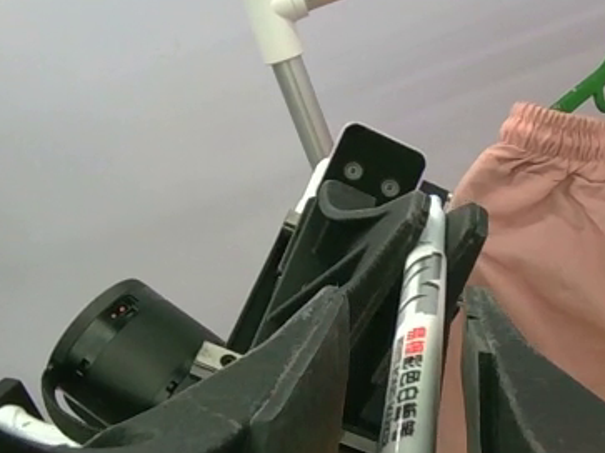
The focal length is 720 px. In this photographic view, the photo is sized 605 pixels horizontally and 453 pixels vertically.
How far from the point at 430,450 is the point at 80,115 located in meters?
0.596

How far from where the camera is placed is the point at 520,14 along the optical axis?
62.5cm

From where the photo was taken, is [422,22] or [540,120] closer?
[540,120]

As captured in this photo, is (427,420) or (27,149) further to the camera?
(27,149)

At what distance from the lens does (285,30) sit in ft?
1.458

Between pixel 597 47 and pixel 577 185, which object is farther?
pixel 597 47

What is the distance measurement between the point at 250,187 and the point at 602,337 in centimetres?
35.2

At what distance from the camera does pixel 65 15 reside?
24.89 inches

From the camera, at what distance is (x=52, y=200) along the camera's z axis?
688mm

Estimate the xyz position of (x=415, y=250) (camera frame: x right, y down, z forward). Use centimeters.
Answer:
(2.8, 0.6, 16.9)

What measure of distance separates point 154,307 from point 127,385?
0.035 meters

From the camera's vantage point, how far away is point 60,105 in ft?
2.160

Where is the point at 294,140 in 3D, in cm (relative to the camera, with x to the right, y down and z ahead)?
(-0.4, -7.9, 67.0)

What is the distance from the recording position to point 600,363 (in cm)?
47.4

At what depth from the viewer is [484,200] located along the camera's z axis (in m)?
0.431

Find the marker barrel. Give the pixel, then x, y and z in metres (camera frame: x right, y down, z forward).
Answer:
(415, 365), at (0.022, 0.026, 0.134)

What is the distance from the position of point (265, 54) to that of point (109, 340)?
21.5cm

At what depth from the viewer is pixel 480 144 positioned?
66.7cm
